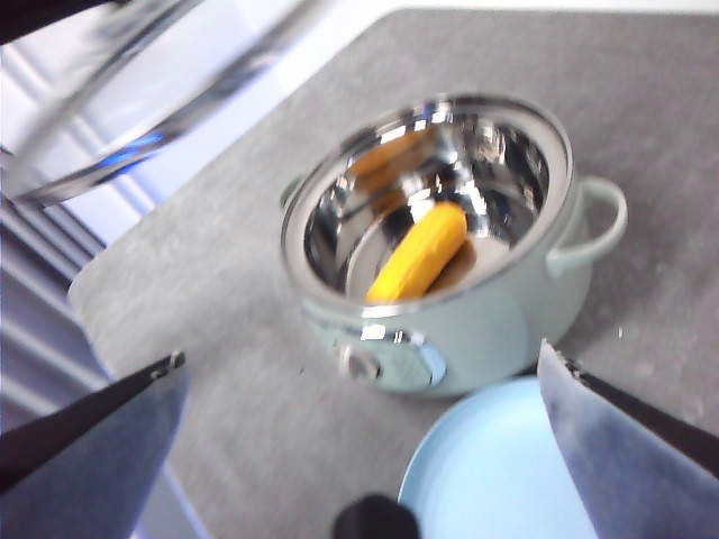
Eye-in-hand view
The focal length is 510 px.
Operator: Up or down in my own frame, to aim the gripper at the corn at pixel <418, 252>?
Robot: For pointing at the corn at pixel <418, 252>, the required vertical shift in the tool frame is down.
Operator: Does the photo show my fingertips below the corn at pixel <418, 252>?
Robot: Yes.
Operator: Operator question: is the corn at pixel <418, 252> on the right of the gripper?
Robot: Yes
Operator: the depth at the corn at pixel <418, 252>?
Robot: The distance from the camera to the corn at pixel <418, 252> is 42.8 centimetres.
